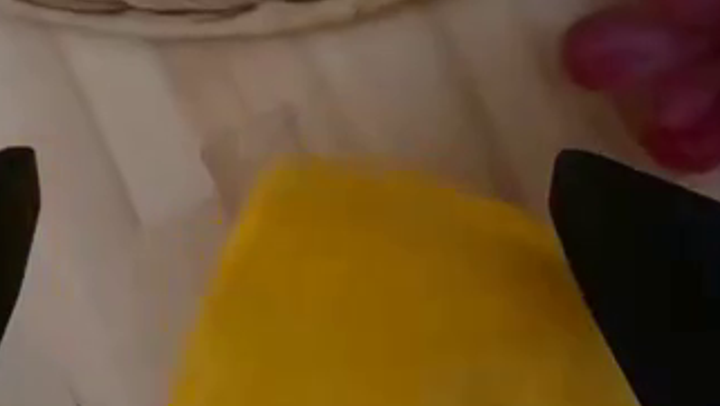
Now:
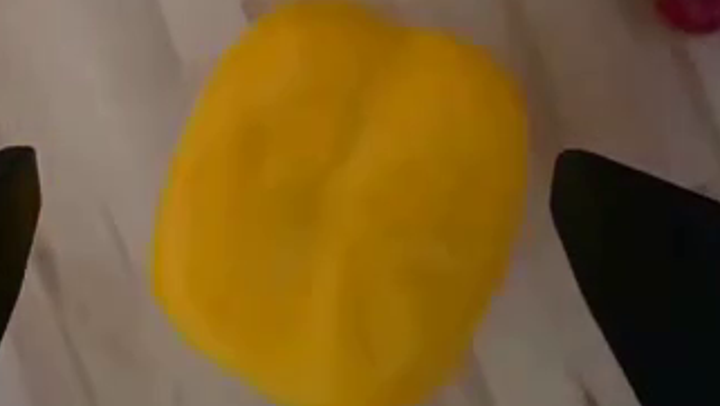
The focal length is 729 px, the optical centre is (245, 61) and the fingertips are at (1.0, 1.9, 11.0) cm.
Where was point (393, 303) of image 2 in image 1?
out of view
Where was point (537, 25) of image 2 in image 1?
[515, 164]
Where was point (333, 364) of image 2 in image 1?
out of view
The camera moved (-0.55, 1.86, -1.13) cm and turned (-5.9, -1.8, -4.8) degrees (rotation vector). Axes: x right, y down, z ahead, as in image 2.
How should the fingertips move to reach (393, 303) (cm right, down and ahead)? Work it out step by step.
Same point in image 1: out of view, so can't triangulate
Depth by eye ≈ 12.3 cm
Right of the camera = (x − centre x) × depth ÷ focal length = (393 − 245) × 12.3 ÷ 729 = 2.5 cm
Down from the camera = (y − centre y) × depth ÷ focal length = (303 − 61) × 12.3 ÷ 729 = 4.1 cm
From the fingertips = (right, down, depth) − fingertips = (2.5, 4.1, 12.3) − (1.0, 1.9, 11.0) = (1.5, 2.2, 1.3) cm
Between the fingers? no
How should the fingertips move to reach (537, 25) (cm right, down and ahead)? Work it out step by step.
Same point in image 1: (515, 164)
Lens distortion: small
Without the rotation = (515, 164) rotated by (5.9, 1.8, 4.8) degrees = (532, 112)
Parallax in y = 112 − 25 = 87 px
Pixels from centre = 112 − 61 = 51 px
Depth = (focal length × move down − pixels from centre × move ahead) ÷ parallax = (729 × 1.86 − 51 × (-1.13)) ÷ 87 = (1355.94 − (-57.63)) ÷ 87 = 1413.57 ÷ 87 = 16.2 cm
Right of the camera = (x − centre x) × depth ÷ focal length = (537 − 245) × 16.2 ÷ 729 = 6.5 cm
Down from the camera = (y − centre y) × depth ÷ focal length = (25 − 61) × 16.2 ÷ 729 = -0.8 cm
From the fingertips = (right, down, depth) − fingertips = (6.5, -0.8, 16.2) − (1.0, 1.9, 11.0) = (5.5, -2.7, 5.2) cm
Between the fingers? no
